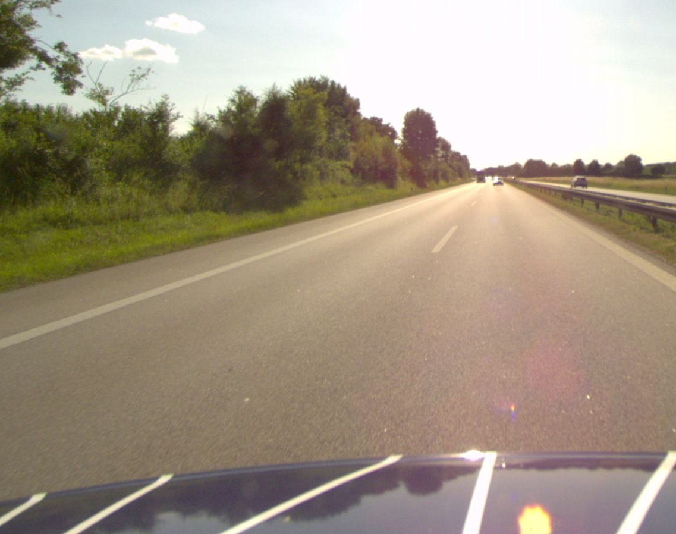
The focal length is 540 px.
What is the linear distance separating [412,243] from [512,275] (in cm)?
522

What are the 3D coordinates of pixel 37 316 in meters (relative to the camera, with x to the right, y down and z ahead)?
(-3.70, 0.55, 8.69)

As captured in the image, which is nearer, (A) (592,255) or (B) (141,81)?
(A) (592,255)

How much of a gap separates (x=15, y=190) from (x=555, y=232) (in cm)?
1449

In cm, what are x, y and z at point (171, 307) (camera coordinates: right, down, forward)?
(-208, 48, 851)

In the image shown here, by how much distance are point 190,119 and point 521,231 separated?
2298cm

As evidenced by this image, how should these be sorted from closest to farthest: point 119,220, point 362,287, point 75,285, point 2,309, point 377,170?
point 362,287 < point 2,309 < point 75,285 < point 119,220 < point 377,170

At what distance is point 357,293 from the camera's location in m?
8.34

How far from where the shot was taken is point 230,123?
2840cm

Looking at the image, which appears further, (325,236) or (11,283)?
(325,236)

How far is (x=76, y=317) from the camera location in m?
8.39

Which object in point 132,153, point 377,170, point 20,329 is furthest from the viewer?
point 377,170

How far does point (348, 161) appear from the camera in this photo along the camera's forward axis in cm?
4887

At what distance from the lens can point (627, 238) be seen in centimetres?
1171

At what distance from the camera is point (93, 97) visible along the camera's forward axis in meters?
20.0

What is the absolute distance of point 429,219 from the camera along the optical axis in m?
21.0

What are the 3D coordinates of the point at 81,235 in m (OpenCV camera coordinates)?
(-6.48, -1.03, 17.19)

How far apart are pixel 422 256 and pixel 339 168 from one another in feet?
111

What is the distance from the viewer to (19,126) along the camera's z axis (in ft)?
68.8

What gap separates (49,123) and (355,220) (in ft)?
33.4

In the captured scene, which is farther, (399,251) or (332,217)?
(332,217)

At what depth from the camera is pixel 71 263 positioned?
14397 mm

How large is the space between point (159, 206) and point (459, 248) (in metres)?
12.6
